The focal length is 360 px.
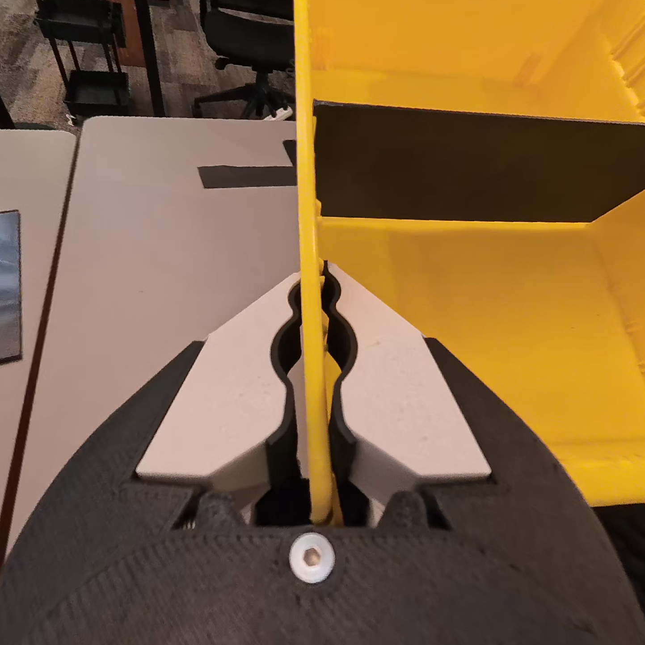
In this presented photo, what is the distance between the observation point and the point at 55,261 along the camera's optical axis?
1.146 ft

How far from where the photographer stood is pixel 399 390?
0.081m

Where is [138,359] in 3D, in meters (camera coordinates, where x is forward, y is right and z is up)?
(0.291, -0.150, -0.029)

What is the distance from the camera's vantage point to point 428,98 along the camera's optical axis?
0.248 m

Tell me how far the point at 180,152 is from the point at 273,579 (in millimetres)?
534

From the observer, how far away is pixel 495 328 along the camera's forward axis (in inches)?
7.95

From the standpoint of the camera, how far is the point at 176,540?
0.170 feet

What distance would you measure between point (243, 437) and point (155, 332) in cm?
27.2

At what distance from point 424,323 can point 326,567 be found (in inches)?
6.29

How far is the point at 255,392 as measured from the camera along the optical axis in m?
0.080

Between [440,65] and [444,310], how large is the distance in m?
0.185

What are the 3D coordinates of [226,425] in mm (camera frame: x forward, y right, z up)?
(73, -19, -20)

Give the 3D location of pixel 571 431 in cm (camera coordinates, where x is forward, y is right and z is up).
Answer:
(18.7, 12.5, -5.5)

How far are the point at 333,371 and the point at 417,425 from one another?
0.344ft

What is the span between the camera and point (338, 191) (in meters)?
0.185

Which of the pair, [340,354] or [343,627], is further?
[340,354]

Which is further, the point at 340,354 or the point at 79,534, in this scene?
the point at 340,354

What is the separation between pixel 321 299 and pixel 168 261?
0.948 ft

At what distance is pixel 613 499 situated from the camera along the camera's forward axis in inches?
5.14

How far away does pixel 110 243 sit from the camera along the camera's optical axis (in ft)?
1.176
